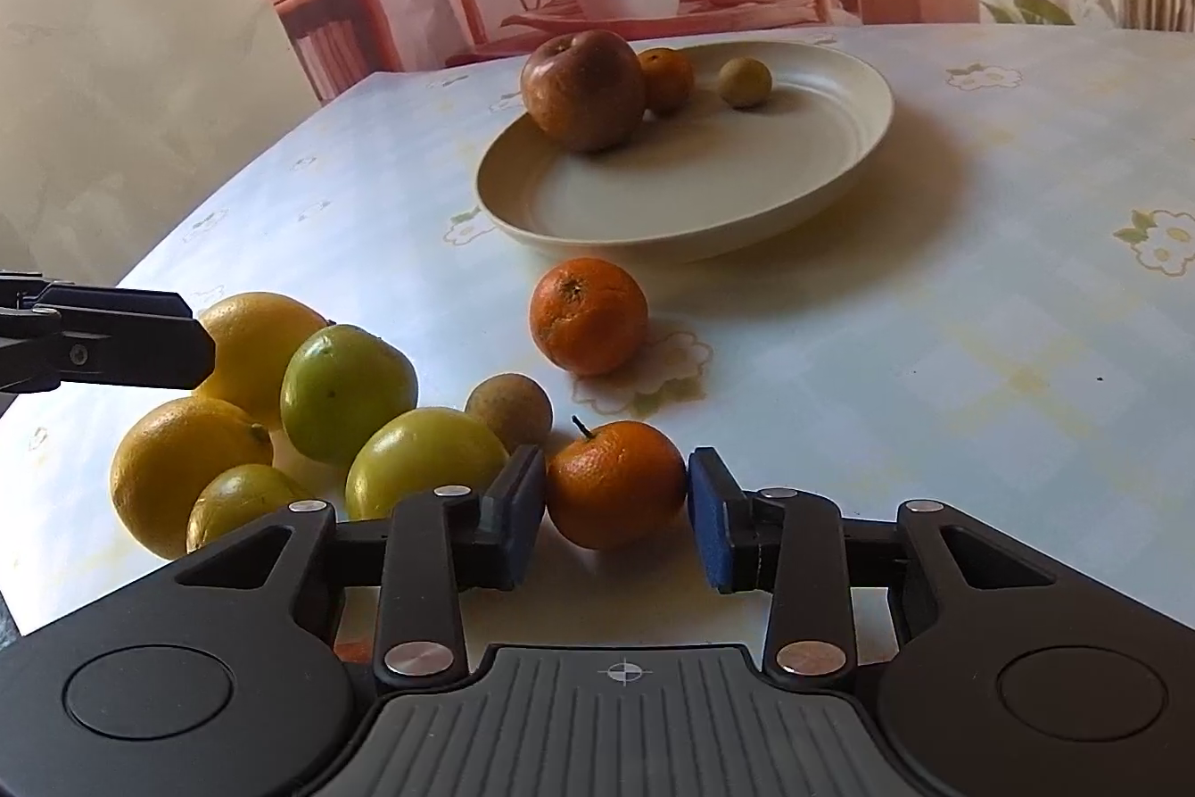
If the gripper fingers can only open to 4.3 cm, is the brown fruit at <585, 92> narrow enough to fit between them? no
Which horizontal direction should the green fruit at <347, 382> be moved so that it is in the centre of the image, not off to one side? right
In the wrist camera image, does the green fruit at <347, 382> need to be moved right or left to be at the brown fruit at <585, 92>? right
